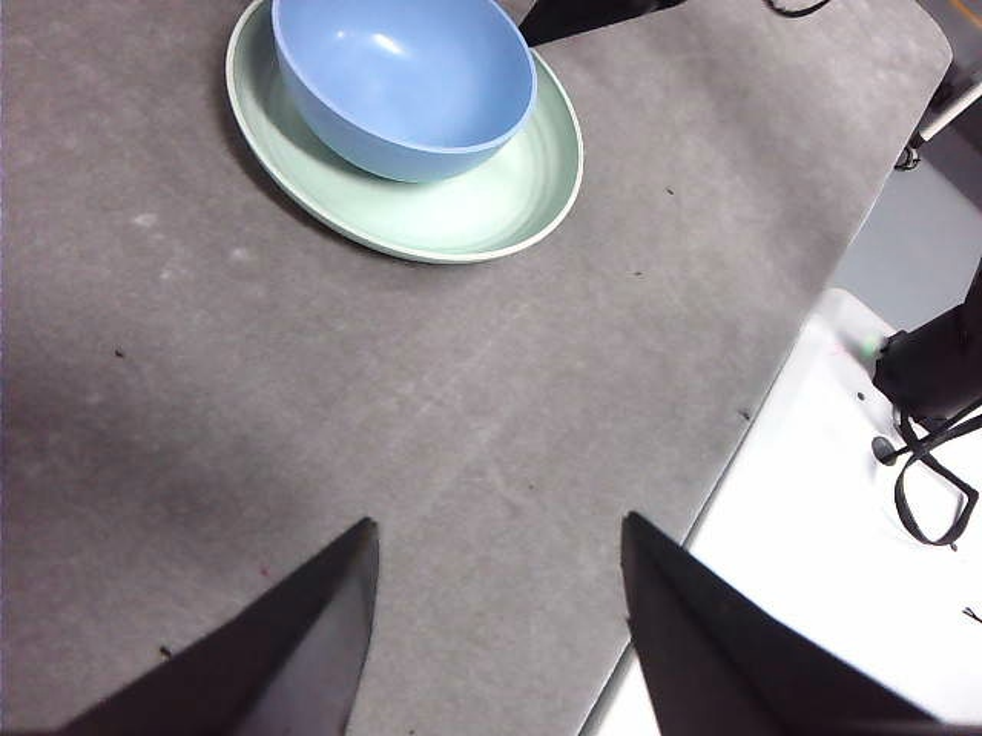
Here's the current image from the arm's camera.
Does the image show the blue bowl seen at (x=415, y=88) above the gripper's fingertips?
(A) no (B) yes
B
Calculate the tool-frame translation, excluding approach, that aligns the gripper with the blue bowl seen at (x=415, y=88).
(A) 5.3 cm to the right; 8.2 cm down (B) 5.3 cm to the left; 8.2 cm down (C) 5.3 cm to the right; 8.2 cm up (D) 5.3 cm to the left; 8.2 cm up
D
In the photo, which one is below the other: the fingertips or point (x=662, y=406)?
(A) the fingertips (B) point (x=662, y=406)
A
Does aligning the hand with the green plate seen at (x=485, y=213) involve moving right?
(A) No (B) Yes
A
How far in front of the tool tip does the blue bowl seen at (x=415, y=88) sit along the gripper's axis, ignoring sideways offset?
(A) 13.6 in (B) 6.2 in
A
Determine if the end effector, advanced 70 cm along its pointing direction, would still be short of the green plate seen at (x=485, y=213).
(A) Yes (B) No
B
